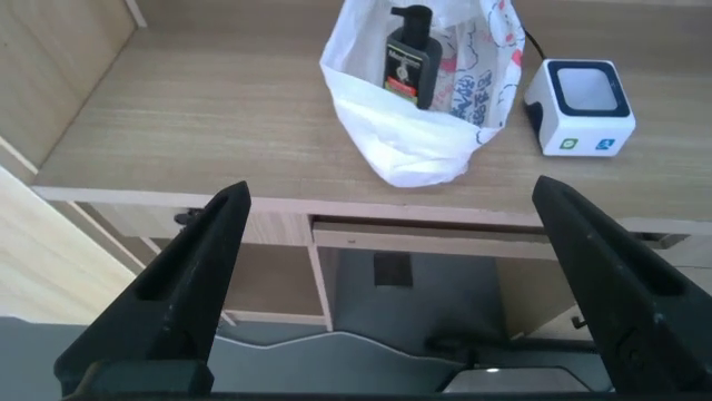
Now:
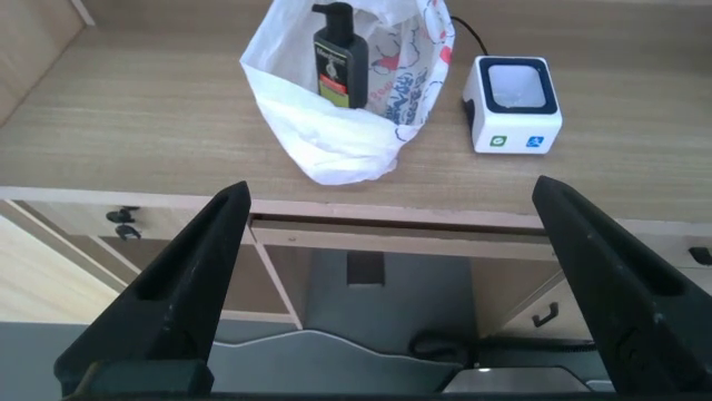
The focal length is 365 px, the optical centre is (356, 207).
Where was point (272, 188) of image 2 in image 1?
[346, 190]
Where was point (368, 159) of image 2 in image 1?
[445, 162]
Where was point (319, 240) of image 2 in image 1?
[379, 242]
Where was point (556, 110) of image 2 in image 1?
[629, 113]
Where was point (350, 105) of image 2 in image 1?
[417, 107]
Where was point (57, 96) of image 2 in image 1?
[118, 97]
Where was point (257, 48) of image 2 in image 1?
[333, 50]
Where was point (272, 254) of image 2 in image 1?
[320, 256]
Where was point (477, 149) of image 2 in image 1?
[546, 152]
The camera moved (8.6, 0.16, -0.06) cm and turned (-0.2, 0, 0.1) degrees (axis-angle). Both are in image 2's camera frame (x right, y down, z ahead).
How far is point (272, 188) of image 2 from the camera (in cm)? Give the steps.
Match in image 1: (346, 190)
Lens distortion: small
Corrected for the turn = (346, 190) rotated by (0.2, 0, -0.1) degrees = (346, 189)
Disparity in x = 346 - 272 = 74 px
Pixels from centre = 346 - 356 = -10 px
Depth = (focal length * move right - pixels from centre * move ahead) / disparity = (365 * 8.6 - (-10) * (-0.06)) / 74 = (3139 - 0.6) / 74 = 3138.4 / 74 = 42.4 cm
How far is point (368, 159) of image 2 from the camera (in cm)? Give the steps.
Match in image 1: (445, 162)
Lens distortion: small
Corrected for the turn = (445, 162) rotated by (0.2, 0, -0.1) degrees = (445, 161)
Disparity in x = 445 - 368 = 77 px
Pixels from centre = 445 - 356 = 89 px
Depth = (focal length * move right - pixels from centre * move ahead) / disparity = (365 * 8.6 - 89 * (-0.06)) / 77 = (3139 - (-5.34)) / 77 = 3144.34 / 77 = 40.8 cm
